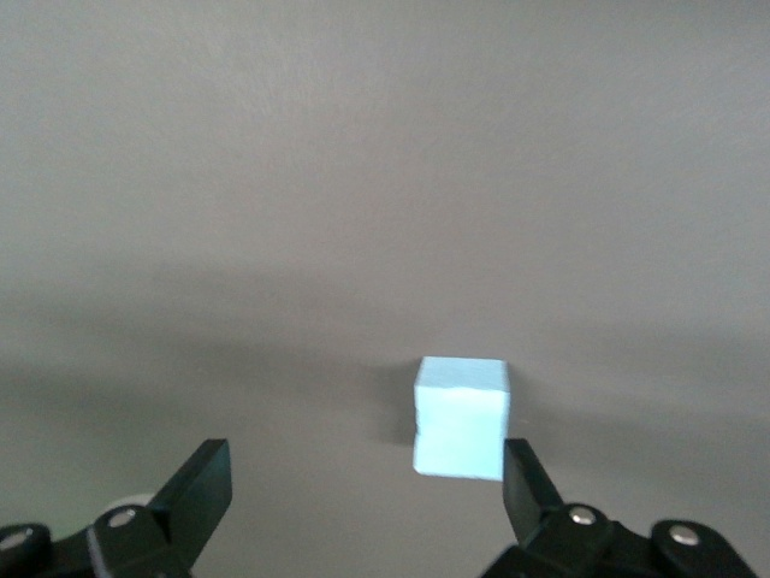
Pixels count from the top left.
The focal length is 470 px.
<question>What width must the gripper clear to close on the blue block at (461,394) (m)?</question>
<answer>Around 0.057 m across.</answer>
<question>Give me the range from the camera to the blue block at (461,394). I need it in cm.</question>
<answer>About 29.4 cm.</answer>
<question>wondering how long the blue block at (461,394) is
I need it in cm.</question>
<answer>About 8.2 cm, I think.</answer>
